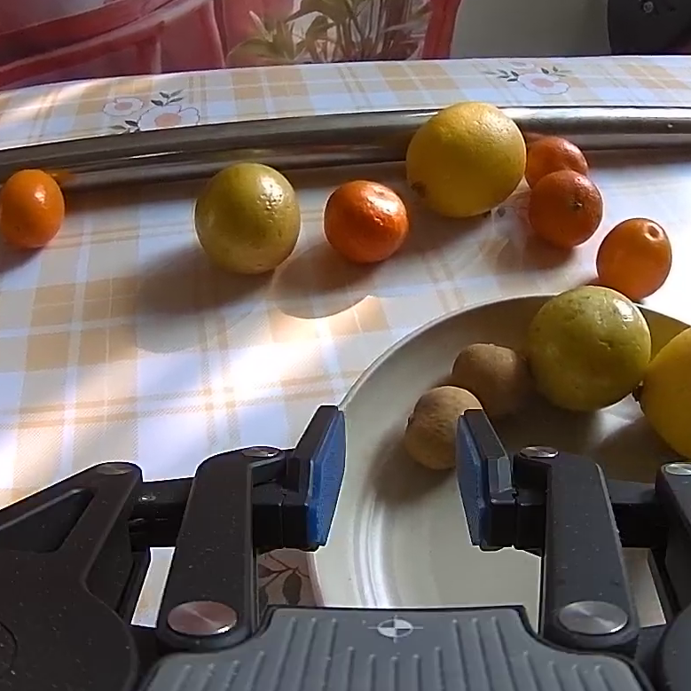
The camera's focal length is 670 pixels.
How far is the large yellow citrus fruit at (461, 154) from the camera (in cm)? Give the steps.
True size ≈ 5.3 cm
Edges: (431, 119), (502, 200)
Size in pixels = √((502 − 431)² + (200 − 119)²) = 108 px
Depth = focal length × true size ÷ size in pixels = 670 × 5.3 ÷ 108 = 32.9 cm
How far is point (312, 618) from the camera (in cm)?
6.1
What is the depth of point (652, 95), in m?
0.488
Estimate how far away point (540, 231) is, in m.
0.323
